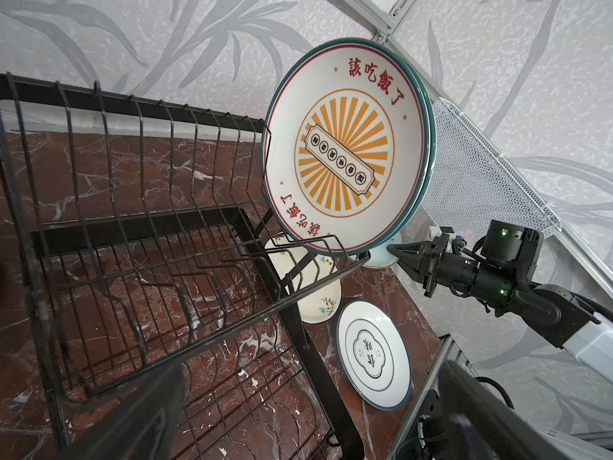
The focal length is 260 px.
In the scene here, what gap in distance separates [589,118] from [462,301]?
0.465m

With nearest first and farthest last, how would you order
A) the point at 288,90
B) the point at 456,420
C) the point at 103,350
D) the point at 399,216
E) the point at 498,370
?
the point at 456,420
the point at 399,216
the point at 288,90
the point at 103,350
the point at 498,370

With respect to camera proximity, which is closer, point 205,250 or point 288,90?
point 288,90

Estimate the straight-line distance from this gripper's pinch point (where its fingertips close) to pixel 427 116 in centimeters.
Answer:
21.0

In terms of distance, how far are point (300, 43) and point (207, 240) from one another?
0.482 meters

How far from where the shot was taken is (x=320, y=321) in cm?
49.8

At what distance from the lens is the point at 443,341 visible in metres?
0.729

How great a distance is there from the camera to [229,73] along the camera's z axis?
0.570 metres

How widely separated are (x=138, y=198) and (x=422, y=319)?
73.1 centimetres

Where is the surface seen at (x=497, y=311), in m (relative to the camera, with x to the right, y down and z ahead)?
(0.309, 0.123, 0.410)

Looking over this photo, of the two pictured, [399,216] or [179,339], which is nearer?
[399,216]

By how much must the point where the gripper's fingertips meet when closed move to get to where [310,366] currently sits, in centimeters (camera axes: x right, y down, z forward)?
(0.5, 15.3, 31.6)

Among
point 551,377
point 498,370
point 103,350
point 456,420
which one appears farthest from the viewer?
point 498,370

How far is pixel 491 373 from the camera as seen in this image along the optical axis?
698 millimetres

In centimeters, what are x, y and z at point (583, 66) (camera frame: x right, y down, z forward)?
(54.3, -30.0, 49.1)

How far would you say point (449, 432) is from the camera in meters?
0.086

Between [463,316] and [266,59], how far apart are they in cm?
80.9

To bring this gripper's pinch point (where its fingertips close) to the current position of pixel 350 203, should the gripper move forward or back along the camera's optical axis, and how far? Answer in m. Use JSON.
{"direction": "forward", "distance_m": 0.185}

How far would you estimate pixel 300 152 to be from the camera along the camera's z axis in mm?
314

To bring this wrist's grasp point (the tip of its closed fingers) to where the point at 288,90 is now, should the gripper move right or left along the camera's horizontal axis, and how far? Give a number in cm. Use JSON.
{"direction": "left", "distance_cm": 2.3}

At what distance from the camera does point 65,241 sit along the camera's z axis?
0.317 metres

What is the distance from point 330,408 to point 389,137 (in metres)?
0.374

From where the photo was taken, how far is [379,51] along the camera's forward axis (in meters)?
0.231

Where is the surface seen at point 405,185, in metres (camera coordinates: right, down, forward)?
(0.091, -0.038, 0.234)

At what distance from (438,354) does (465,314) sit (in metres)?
0.132

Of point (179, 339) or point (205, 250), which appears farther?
point (205, 250)

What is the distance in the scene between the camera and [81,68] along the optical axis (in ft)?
1.373
